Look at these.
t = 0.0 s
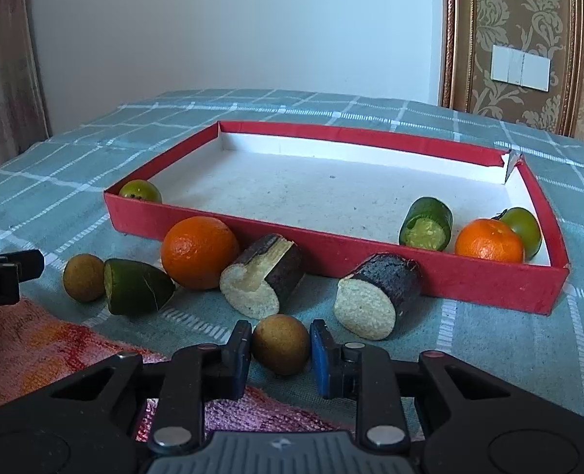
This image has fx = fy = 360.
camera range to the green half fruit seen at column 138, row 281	17.0 cm
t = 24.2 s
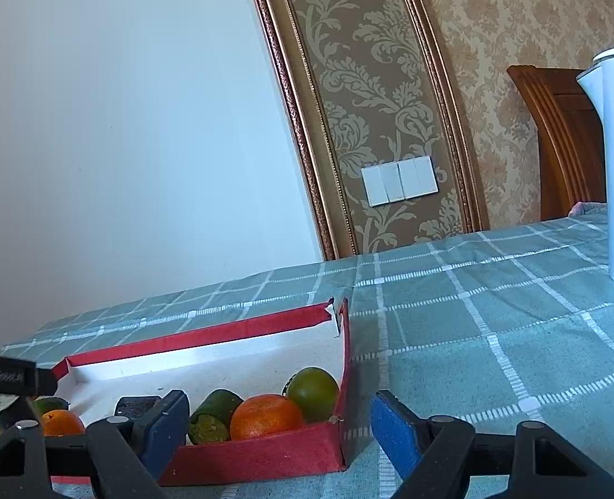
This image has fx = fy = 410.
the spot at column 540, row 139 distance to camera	94.4 cm
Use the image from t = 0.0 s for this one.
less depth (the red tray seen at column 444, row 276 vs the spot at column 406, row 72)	the red tray seen at column 444, row 276
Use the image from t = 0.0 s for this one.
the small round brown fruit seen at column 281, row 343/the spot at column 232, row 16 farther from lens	the spot at column 232, row 16
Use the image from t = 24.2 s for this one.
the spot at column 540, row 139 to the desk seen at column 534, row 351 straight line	89.4 cm
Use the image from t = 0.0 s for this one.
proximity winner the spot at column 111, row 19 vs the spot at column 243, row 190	the spot at column 243, row 190
